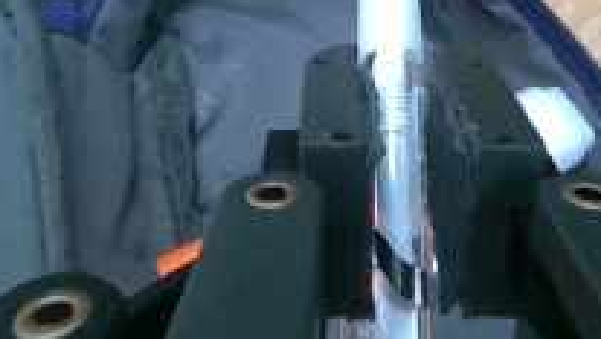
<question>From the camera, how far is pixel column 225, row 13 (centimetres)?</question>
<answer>21.4 cm.</answer>
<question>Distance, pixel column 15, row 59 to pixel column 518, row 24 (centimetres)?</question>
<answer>14.3 cm.</answer>
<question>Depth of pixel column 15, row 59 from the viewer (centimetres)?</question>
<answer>16.6 cm.</answer>
